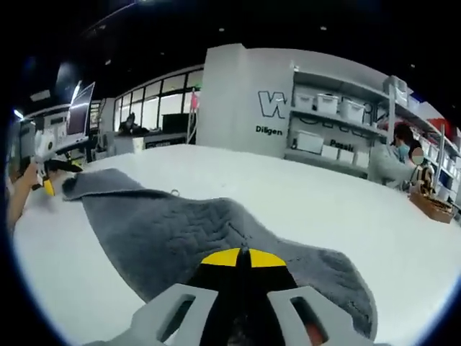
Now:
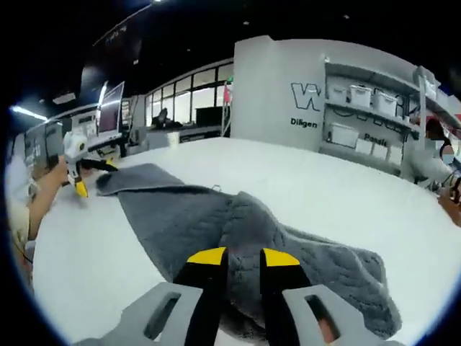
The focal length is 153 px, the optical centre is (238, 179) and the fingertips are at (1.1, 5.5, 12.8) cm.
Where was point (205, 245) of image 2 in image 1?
[163, 248]
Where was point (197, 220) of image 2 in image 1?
[156, 223]
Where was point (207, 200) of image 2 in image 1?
[165, 204]
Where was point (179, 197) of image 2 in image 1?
[139, 202]
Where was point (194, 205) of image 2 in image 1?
[152, 210]
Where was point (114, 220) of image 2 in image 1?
[78, 225]
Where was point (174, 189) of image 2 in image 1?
[134, 193]
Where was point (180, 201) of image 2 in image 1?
[139, 205]
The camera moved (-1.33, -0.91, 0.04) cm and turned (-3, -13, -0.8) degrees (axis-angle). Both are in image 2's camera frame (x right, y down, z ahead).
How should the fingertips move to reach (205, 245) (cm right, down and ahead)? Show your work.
Same point in image 1: (163, 248)
Lens distortion: too large to triangulate
Depth by eye ≈ 18.2 cm
Right of the camera ≈ -4.3 cm
Down from the camera ≈ 8.5 cm
Offset = (right, down, depth) - fingertips = (-4.3, 8.5, 18.2) - (1.1, 5.5, 12.8) = (-5.4, 3.0, 5.4) cm
Would closing now pinch that exact spot? no
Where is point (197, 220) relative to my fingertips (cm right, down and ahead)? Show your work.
Same point in image 1: (156, 223)
Lens distortion: too large to triangulate
Depth by eye ≈ 22.8 cm
Right of the camera ≈ -6.4 cm
Down from the camera ≈ 6.4 cm
Offset = (right, down, depth) - fingertips = (-6.4, 6.4, 22.8) - (1.1, 5.5, 12.8) = (-7.5, 0.9, 10.0) cm
Would closing now pinch that exact spot? no
